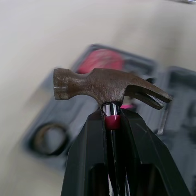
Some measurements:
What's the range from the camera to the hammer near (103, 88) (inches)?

It's roughly 3.9 inches from the lens.

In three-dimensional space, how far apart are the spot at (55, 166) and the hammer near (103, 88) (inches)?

approx 4.6 inches

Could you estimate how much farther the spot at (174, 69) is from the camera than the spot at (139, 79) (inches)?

Roughly 5.2 inches farther from the camera.

